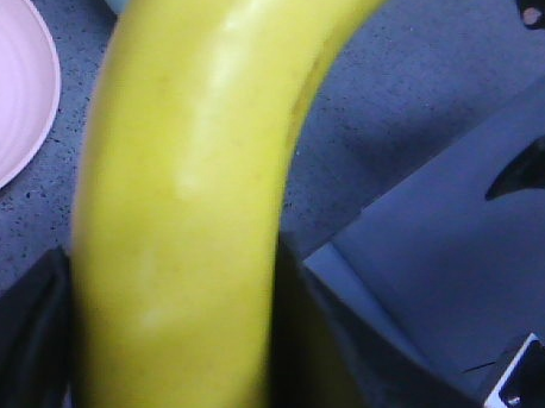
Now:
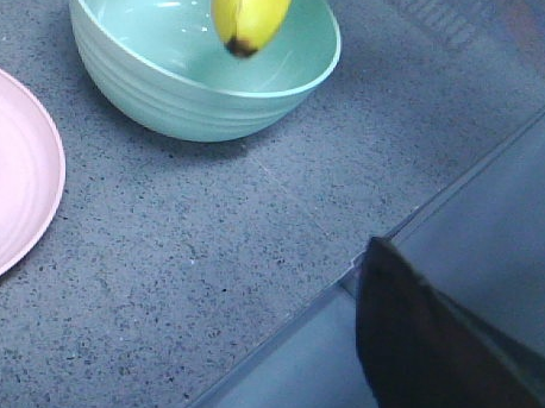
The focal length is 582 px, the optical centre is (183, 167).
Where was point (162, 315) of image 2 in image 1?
hidden
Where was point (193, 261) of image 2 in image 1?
hidden
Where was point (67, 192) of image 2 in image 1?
[60, 111]
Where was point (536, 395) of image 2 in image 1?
on the gripper
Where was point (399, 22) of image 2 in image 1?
out of view
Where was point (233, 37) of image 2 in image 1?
moved
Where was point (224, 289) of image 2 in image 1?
hidden
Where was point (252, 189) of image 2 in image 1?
hidden
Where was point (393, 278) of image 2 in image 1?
on the gripper
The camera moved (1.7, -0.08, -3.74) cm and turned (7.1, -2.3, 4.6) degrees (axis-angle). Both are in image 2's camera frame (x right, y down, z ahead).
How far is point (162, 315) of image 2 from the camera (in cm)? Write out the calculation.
Match in image 1: hidden, so can't triangulate
Depth ≈ 34.6 cm
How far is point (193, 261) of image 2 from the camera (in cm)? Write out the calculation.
Match in image 1: hidden, so can't triangulate
Depth ≈ 37.7 cm
